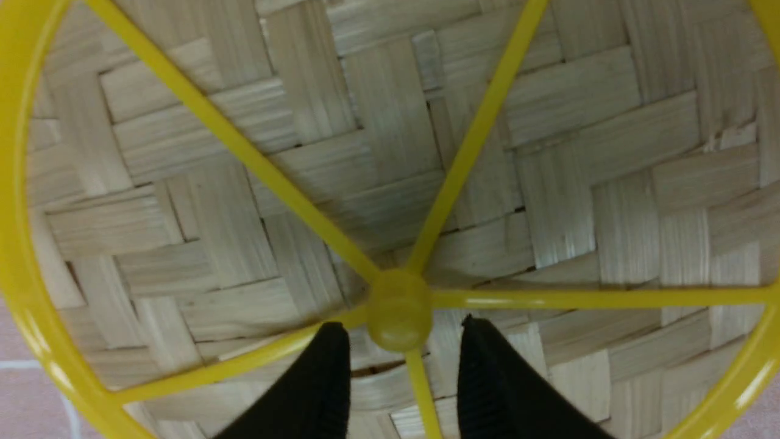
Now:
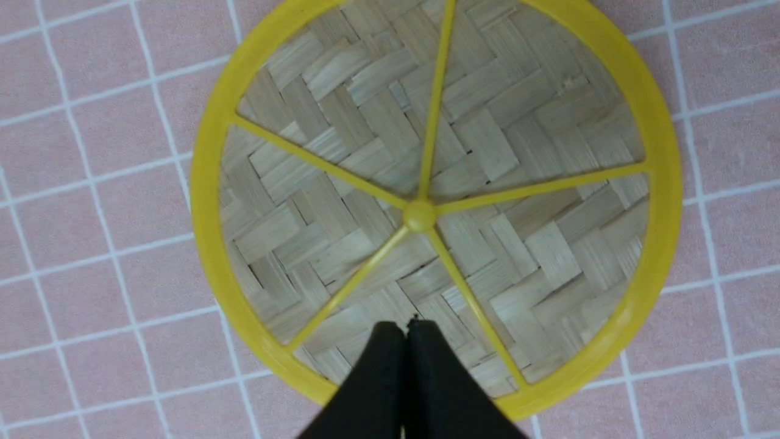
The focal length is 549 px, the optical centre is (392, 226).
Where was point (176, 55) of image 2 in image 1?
out of view
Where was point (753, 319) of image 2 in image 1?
out of view
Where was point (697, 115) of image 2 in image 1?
out of view
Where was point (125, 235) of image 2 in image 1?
out of view
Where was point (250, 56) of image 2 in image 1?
out of view
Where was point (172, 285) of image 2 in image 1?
out of view
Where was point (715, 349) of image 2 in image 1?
out of view
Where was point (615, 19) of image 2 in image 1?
out of view
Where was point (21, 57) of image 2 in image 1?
out of view
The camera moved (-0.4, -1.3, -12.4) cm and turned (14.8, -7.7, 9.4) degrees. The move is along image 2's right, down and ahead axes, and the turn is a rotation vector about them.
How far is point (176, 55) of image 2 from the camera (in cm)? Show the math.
In image 1: out of view, so can't triangulate
Depth ≈ 25.1 cm
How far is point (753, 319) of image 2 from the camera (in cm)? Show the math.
In image 1: out of view, so can't triangulate
Depth ≈ 24.4 cm
